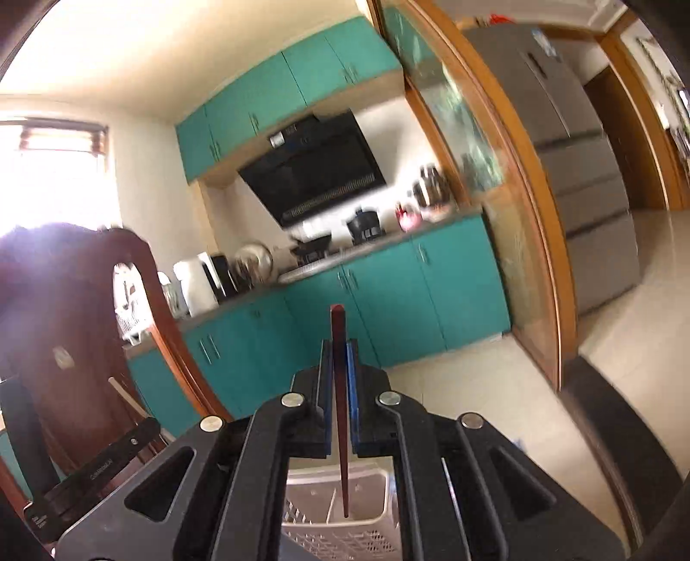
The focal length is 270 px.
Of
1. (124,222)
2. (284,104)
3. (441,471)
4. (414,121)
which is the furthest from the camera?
(414,121)

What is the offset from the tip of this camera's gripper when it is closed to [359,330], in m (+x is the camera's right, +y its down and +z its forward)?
(0.098, 0.246, 1.366)

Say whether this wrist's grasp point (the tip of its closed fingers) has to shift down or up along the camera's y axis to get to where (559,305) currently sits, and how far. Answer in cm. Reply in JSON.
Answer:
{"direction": "down", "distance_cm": 4.9}

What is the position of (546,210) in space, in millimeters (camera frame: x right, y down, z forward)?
(754, -259, 743)

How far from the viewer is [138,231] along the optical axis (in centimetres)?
117.7

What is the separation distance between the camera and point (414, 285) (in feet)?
4.488

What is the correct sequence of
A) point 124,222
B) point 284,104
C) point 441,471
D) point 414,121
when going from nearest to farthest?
point 441,471, point 124,222, point 284,104, point 414,121

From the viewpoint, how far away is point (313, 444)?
66 mm

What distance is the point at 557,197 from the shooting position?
925mm

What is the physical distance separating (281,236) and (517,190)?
5.223ft

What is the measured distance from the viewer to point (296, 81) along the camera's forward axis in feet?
4.388

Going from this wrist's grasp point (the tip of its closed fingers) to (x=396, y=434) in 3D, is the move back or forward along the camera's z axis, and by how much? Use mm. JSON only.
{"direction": "back", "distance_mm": 60}

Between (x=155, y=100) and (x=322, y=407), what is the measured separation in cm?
219.6

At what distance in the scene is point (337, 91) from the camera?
1305 mm

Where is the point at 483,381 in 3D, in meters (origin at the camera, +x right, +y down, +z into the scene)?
(0.665, 0.474, 1.063)

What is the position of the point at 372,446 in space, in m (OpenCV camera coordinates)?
(0.009, 0.049, 0.068)

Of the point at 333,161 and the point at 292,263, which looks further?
the point at 292,263

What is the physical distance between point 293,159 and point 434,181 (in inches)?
35.74

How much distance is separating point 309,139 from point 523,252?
4.393 feet

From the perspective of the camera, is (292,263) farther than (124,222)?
Yes

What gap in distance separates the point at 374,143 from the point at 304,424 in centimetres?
192.8

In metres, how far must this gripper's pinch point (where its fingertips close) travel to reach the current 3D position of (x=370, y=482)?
0.192

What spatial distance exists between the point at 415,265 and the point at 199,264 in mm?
1061

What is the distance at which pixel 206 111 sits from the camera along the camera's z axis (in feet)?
4.961

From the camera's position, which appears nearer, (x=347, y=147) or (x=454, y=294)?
(x=454, y=294)

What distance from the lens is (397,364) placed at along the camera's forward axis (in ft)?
4.893

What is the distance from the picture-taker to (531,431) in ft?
2.102
